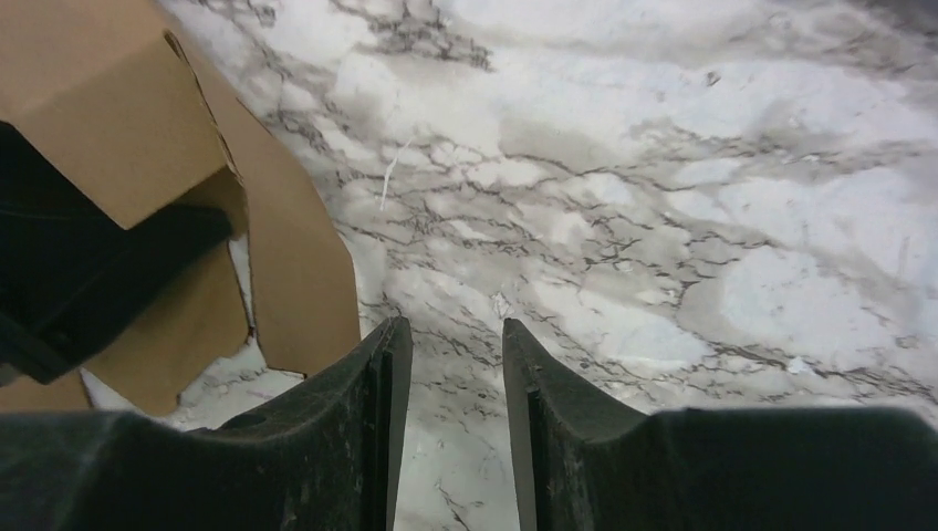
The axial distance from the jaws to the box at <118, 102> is 4 cm.
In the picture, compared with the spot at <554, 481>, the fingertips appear higher.
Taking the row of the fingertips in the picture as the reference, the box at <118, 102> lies above it.
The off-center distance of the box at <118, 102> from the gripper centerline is 10 cm left.
